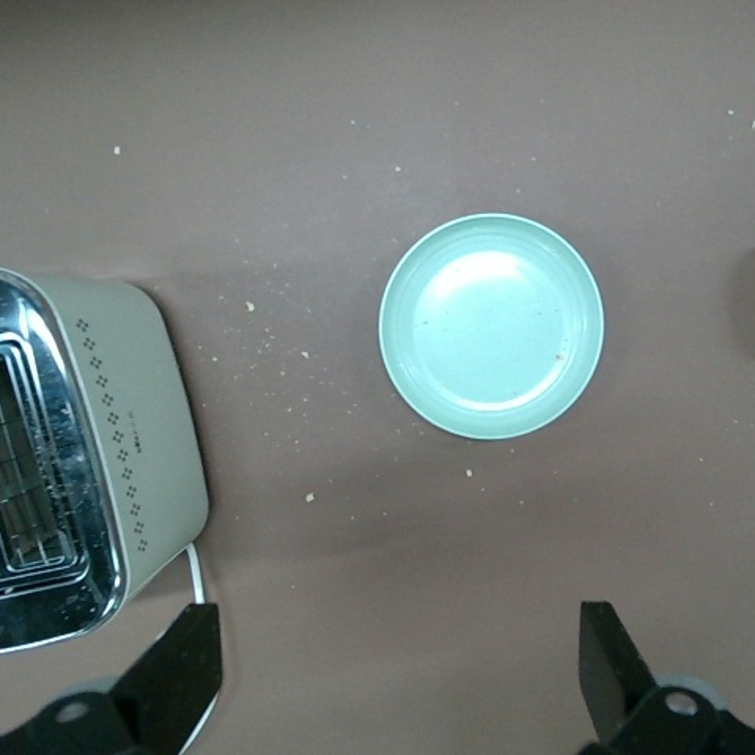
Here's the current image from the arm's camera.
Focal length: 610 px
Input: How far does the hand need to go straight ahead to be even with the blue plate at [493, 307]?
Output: 40.3 centimeters
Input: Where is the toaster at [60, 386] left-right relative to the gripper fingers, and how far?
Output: left: 22.9 centimeters
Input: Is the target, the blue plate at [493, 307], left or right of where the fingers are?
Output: right
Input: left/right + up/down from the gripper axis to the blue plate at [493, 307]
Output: right: 5.7 centimeters and up: 9.7 centimeters
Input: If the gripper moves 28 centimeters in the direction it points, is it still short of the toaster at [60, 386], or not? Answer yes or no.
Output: no
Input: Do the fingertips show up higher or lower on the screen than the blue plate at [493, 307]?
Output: lower
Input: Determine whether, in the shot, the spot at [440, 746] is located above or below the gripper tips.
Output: below
